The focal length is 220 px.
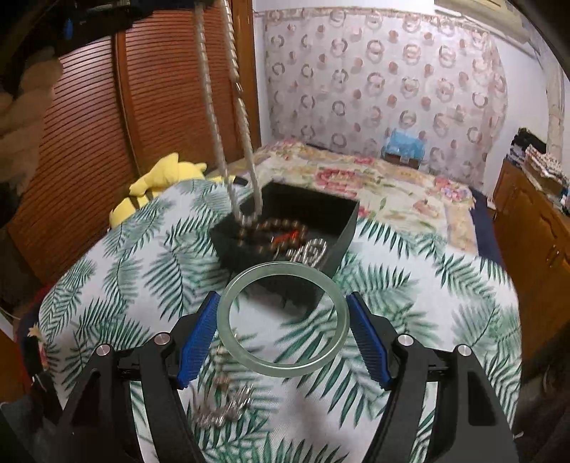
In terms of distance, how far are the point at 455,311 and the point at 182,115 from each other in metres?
1.222

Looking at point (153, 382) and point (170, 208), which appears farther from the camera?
point (170, 208)

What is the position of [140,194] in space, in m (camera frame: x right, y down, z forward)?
(-0.481, -0.154, 0.616)

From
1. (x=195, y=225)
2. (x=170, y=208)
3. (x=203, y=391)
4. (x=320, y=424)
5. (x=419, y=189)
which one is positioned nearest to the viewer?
(x=320, y=424)

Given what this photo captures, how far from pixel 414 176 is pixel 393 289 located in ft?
3.772

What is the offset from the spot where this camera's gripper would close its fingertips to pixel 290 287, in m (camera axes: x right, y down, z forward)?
(0.005, 0.008, 0.075)

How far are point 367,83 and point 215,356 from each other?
2.079 metres

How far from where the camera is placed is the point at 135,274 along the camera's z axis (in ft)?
0.852

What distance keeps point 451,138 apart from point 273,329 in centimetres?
203.9

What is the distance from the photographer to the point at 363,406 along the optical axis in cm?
13.3

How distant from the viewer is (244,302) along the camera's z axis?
224 mm

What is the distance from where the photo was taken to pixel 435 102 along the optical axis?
48.16 inches

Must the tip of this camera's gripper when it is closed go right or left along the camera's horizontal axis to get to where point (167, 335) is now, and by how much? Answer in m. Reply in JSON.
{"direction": "left", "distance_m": 0.047}

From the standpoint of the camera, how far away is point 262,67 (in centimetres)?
173.7

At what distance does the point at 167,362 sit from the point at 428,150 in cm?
210.4

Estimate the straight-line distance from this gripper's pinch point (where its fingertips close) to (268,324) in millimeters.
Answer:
88

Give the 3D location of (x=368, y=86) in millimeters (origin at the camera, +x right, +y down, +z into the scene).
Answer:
(734, -1325, 1448)

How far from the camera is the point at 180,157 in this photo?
3.211 ft

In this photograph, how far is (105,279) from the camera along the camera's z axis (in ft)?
0.830

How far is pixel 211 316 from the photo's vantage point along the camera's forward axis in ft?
0.329

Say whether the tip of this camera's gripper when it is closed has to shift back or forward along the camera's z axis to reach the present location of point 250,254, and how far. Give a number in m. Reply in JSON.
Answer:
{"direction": "forward", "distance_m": 0.076}

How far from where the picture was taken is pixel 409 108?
138.7 cm

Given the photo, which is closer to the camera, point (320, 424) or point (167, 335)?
point (167, 335)

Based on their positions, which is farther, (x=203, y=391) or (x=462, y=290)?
(x=462, y=290)

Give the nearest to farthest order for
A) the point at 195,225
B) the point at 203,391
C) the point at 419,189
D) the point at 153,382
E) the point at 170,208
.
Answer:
the point at 153,382
the point at 203,391
the point at 195,225
the point at 170,208
the point at 419,189

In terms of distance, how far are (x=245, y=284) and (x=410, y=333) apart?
168 millimetres

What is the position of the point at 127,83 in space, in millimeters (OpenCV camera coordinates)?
(-651, -656, 557)
